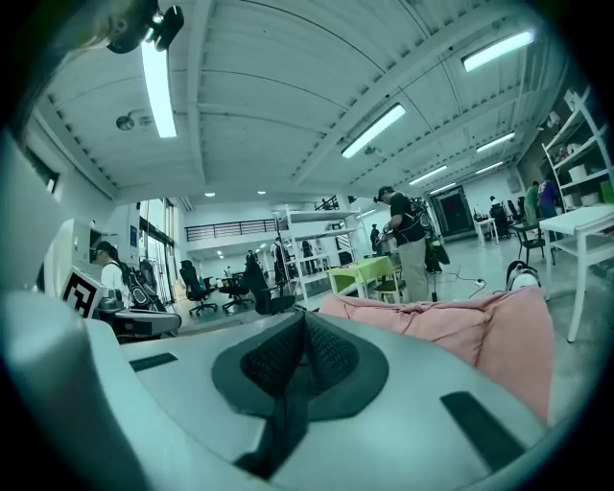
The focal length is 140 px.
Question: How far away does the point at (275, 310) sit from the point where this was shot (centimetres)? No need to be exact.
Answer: 196 cm

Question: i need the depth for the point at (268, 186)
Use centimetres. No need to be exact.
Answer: 304 cm

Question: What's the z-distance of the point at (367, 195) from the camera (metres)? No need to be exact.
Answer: 4.61 m

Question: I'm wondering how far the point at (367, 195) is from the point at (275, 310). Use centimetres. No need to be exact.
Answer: 451 cm

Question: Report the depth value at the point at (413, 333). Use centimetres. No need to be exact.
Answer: 27 cm

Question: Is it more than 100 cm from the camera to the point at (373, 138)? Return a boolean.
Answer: true

